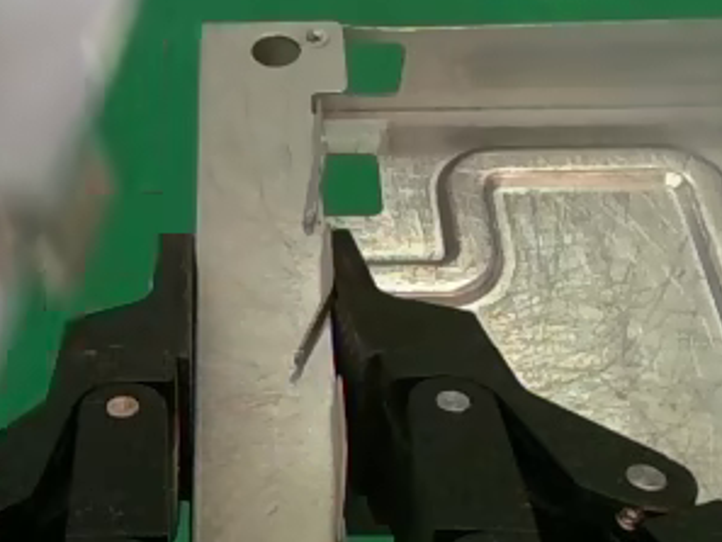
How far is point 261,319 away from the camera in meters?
0.150

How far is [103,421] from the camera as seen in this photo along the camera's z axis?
0.375 ft

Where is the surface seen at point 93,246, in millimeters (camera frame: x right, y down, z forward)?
(-103, -9, 395)

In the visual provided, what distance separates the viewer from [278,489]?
135mm

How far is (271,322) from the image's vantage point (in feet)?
0.493

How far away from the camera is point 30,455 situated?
110mm

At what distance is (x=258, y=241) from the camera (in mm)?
158

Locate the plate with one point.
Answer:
(589, 309)

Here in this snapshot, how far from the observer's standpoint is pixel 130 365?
0.409 ft

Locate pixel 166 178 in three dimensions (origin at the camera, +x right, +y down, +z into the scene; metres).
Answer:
(-0.078, -0.037, 0.414)

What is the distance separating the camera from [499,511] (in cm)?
10.6
